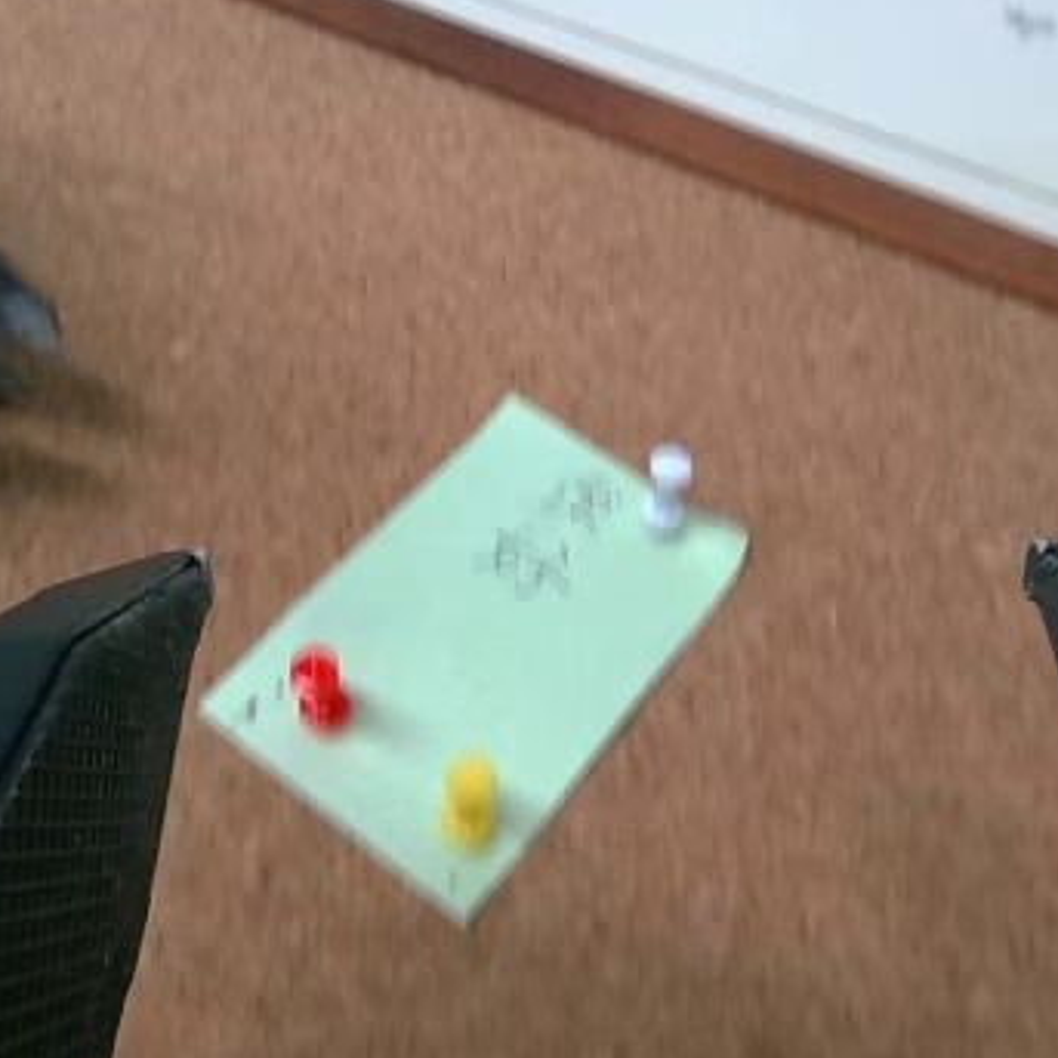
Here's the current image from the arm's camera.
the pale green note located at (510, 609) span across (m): 0.050
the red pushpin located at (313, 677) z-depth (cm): 16.9
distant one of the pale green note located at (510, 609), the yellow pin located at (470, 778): pale green note
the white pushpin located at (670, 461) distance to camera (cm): 18.7
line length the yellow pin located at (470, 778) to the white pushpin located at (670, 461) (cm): 5.9
